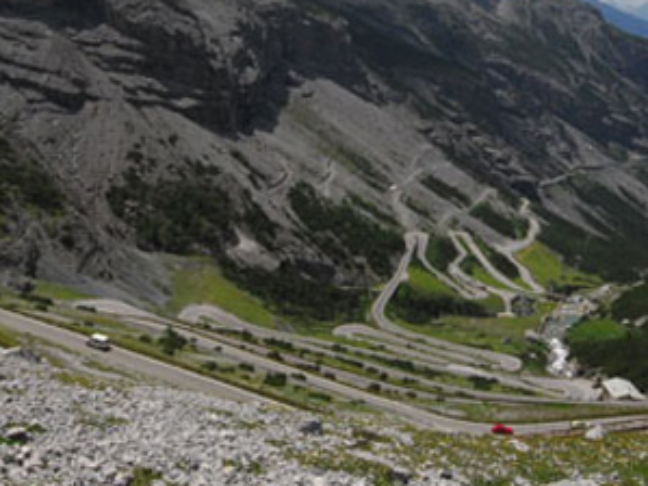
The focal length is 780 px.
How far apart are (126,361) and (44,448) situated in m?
32.7

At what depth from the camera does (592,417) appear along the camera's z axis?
237ft

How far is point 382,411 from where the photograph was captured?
69.9 metres

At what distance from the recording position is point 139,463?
27998mm

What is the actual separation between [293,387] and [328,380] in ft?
32.1

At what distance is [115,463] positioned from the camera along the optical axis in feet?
90.0

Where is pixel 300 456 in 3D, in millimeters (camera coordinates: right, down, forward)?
(-1020, 8356, 32467)

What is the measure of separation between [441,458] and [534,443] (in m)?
10.5

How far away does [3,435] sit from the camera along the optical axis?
2739 cm

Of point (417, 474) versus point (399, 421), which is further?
point (399, 421)

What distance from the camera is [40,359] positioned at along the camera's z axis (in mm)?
46875

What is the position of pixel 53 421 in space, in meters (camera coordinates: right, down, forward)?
(-10.32, 6.66, 30.25)

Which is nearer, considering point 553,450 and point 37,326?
point 553,450

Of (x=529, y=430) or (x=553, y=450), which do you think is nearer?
(x=553, y=450)

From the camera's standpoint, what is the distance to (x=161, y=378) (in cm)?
5592

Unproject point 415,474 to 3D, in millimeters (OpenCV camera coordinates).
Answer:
(3581, 9083, 32950)

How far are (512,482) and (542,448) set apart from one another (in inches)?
318

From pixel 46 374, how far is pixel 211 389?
55.8ft

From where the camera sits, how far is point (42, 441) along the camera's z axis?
2782cm

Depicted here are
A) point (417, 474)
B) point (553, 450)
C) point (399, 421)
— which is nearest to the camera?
point (417, 474)

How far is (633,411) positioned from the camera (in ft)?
245

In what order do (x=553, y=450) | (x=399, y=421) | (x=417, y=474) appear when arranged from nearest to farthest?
(x=417, y=474), (x=553, y=450), (x=399, y=421)

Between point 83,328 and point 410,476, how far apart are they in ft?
158
